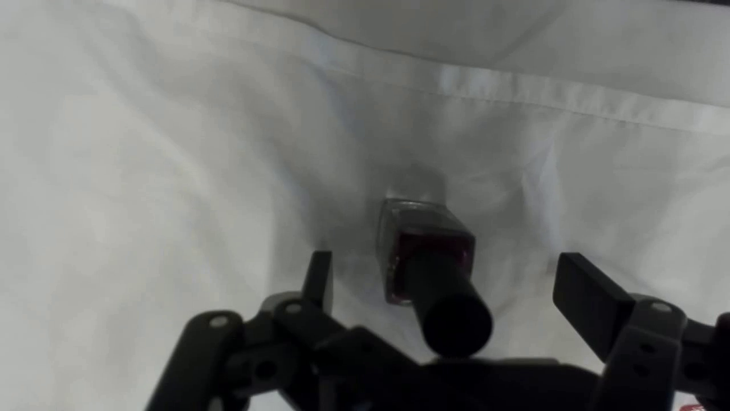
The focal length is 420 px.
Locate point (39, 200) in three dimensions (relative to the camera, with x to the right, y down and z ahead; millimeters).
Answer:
(-132, -3, 169)

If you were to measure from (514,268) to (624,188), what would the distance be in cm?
5.6

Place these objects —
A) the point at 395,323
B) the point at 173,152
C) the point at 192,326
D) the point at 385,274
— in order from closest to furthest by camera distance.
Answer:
the point at 192,326, the point at 385,274, the point at 173,152, the point at 395,323

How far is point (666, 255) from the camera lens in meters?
0.182

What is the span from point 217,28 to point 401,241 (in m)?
0.104

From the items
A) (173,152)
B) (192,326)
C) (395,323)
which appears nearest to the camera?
(192,326)

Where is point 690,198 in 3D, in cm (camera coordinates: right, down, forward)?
(13.6, -0.4, 17.6)

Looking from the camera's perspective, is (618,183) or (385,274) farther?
(618,183)

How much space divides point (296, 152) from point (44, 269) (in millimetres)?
118

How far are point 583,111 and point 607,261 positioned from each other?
0.066m

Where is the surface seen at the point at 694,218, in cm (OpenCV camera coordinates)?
(13.9, 0.4, 17.8)

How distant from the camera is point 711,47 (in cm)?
16.2

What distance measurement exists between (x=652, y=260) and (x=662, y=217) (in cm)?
2.0

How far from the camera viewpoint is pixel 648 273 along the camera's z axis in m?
0.184

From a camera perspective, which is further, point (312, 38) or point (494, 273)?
point (494, 273)

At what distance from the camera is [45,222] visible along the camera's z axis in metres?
0.171

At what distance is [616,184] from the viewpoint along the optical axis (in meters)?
0.174

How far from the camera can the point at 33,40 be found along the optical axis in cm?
15.4

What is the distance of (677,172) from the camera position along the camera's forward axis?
0.173m

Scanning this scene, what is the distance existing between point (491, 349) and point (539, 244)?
53mm

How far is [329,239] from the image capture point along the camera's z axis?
176 millimetres

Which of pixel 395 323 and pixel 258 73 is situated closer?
pixel 258 73

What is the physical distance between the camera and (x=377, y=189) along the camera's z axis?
17.1cm
